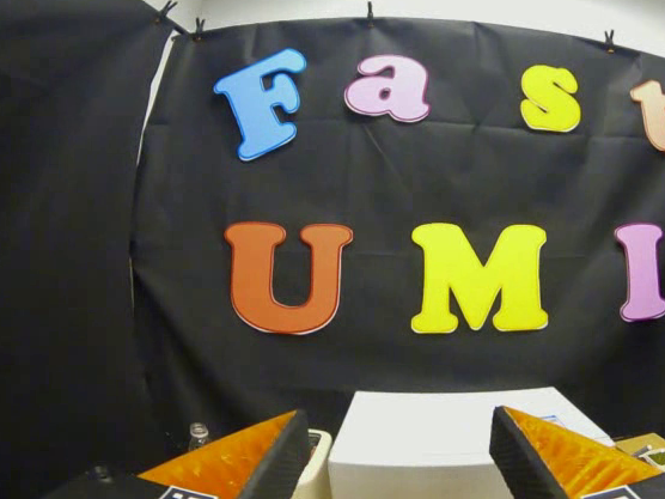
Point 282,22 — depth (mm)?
about 966 mm
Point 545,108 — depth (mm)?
about 848 mm
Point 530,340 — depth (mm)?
about 800 mm
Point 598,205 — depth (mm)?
about 797 mm
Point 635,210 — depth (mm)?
about 769 mm
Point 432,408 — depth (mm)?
about 574 mm
